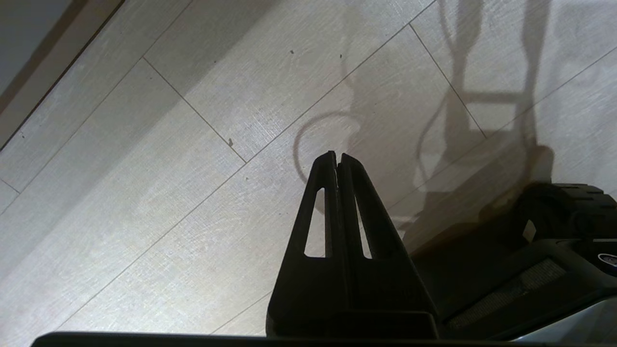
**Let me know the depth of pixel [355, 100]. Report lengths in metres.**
0.43 metres

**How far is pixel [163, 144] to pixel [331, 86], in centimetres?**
26 centimetres

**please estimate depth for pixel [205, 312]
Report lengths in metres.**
0.57 metres

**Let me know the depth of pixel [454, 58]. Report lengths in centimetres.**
41 centimetres

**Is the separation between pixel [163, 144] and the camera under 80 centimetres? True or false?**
true

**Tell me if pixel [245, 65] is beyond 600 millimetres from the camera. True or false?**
false

